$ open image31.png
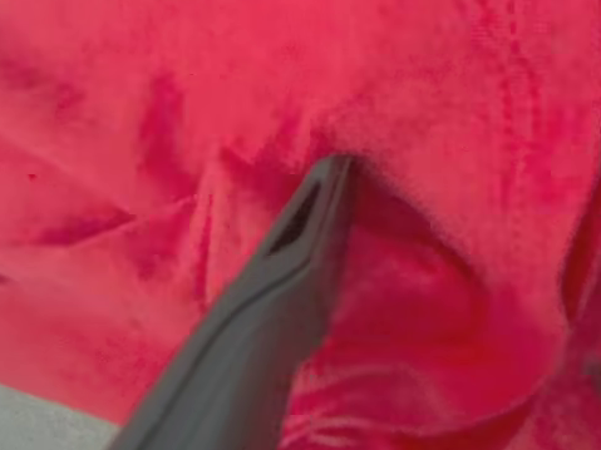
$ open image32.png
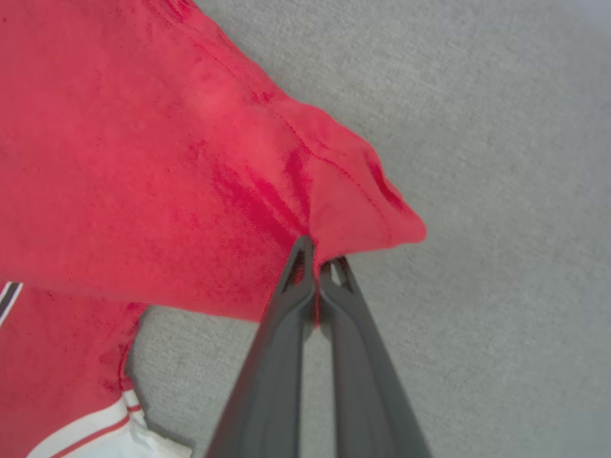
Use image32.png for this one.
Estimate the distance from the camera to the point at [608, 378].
22.6 centimetres
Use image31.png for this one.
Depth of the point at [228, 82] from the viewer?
12.8 centimetres
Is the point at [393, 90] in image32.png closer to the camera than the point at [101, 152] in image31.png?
No
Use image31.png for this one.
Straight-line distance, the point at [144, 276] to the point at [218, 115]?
4.0 centimetres
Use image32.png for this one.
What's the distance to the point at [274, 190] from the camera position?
16.6 centimetres
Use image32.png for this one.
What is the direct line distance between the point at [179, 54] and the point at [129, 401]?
19.9 centimetres
